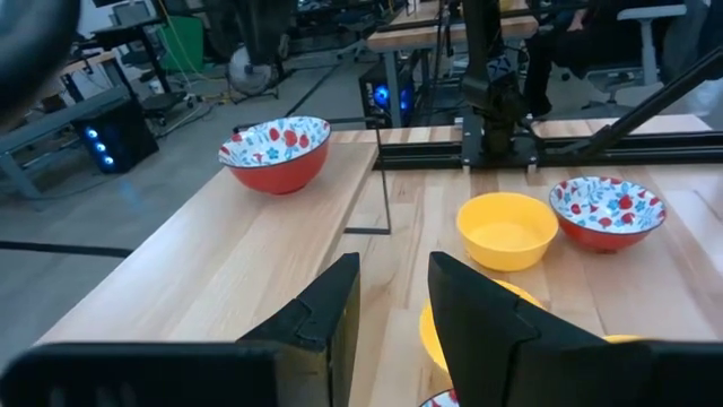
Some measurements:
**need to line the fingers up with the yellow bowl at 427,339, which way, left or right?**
Hmm, right.

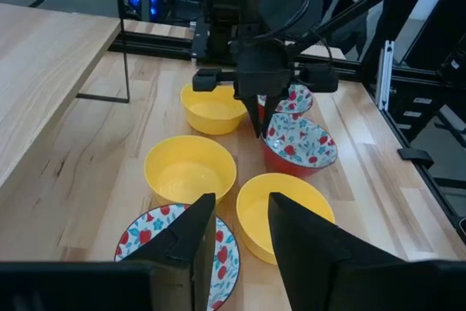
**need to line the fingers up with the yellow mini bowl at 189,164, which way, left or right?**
Hmm, left.

